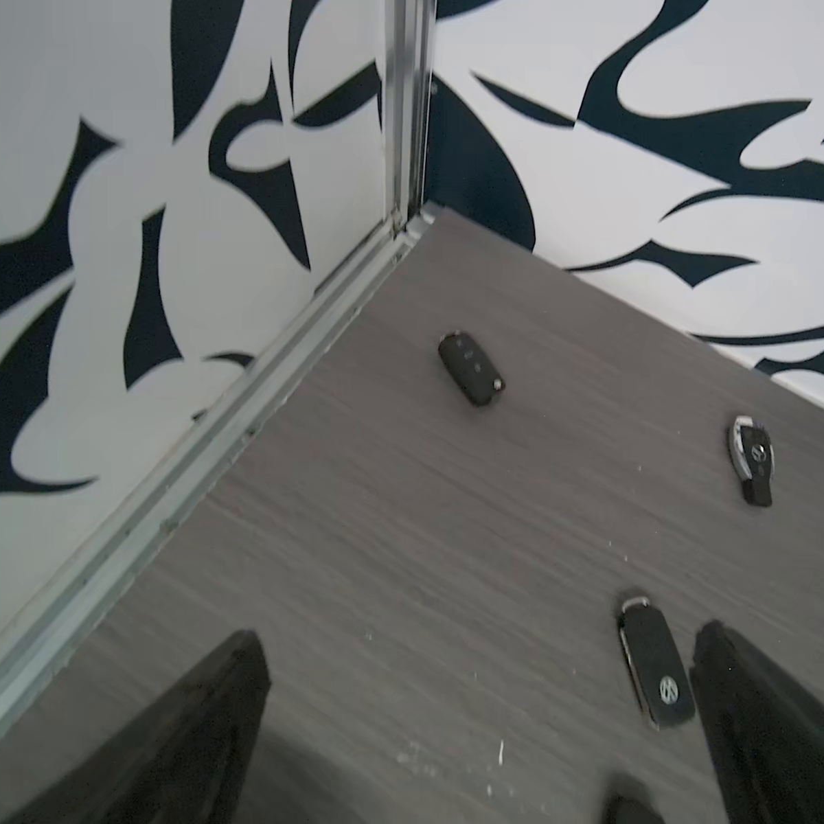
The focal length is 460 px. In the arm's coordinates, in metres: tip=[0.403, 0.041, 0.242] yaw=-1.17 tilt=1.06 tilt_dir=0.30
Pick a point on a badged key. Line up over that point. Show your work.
Badged key: pixel (656, 670)
Where the gripper would land: (405, 701)
Offset right in the picture: about 0.161 m
Offset up in the picture: about 0.016 m
Picture right, in the arm's axes = (cos(yaw), sin(yaw)) = (cos(-1.17), sin(-1.17)) = (0.390, -0.921)
Picture up, in the arm's axes = (-sin(yaw), cos(yaw)) = (0.921, 0.390)
Move = offset right * picture right + offset up * picture up = 0.161 * (0.390, -0.921) + 0.016 * (0.921, 0.390) = (0.078, -0.142) m
New position = tip + move = (0.403, 0.041) + (0.078, -0.142) = (0.481, -0.101) m
Distance to move = sqrt(0.078^2 + (-0.142)^2) = 0.162 m
Lined up before moving (within 0.02 m)? 0.162 >= 0.02, so no
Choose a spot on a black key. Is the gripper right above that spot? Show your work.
Black key: pixel (470, 368)
Where the gripper would land: (405, 701)
Offset right in the picture: about 0.036 m
Offset up in the picture: about 0.223 m
Picture right, in the arm's axes = (cos(yaw), sin(yaw)) = (cos(-1.17), sin(-1.17)) = (0.390, -0.921)
Picture up, in the arm's axes = (-sin(yaw), cos(yaw)) = (0.921, 0.390)
Move = offset right * picture right + offset up * picture up = 0.036 * (0.390, -0.921) + 0.223 * (0.921, 0.390) = (0.219, 0.054) m
New position = tip + move = (0.403, 0.041) + (0.219, 0.054) = (0.622, 0.095) m
Distance to move = sqrt(0.219^2 + 0.054^2) = 0.226 m
Lined up (within 0.02 m)? 0.226 >= 0.02, so no
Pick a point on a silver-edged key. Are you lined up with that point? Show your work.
Silver-edged key: pixel (751, 461)
Where the gripper would land: (405, 701)
Offset right in the picture: about 0.285 m
Offset up in the picture: about 0.168 m
Picture right, in the arm's axes = (cos(yaw), sin(yaw)) = (cos(-1.17), sin(-1.17)) = (0.390, -0.921)
Picture up, in the arm's axes = (-sin(yaw), cos(yaw)) = (0.921, 0.390)
Move = offset right * picture right + offset up * picture up = 0.285 * (0.390, -0.921) + 0.168 * (0.921, 0.390) = (0.266, -0.197) m
New position = tip + move = (0.403, 0.041) + (0.266, -0.197) = (0.669, -0.156) m
Distance to move = sqrt(0.266^2 + (-0.197)^2) = 0.331 m
Lined up (within 0.02 m)? 0.331 >= 0.02, so no
